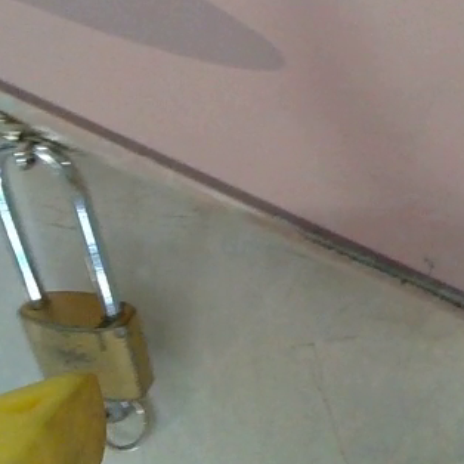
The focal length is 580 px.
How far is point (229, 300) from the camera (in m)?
0.164
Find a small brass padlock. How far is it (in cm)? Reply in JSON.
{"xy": [84, 331], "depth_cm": 13.8}
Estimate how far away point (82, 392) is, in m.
0.086
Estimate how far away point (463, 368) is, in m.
0.154
